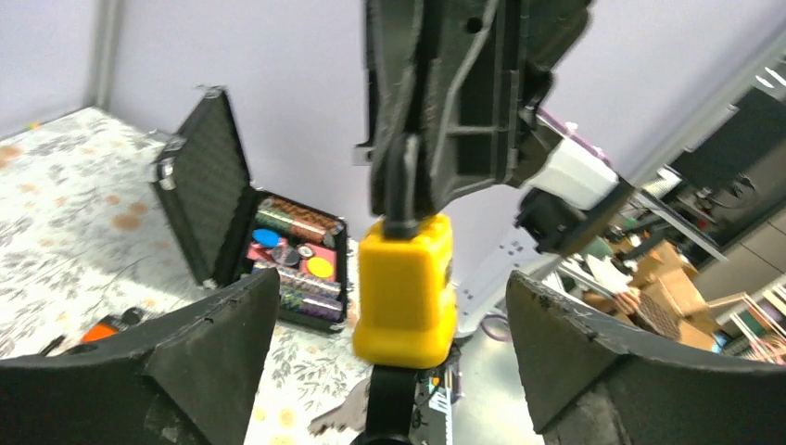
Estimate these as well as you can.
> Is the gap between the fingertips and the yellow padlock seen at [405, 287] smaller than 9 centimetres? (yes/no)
Yes
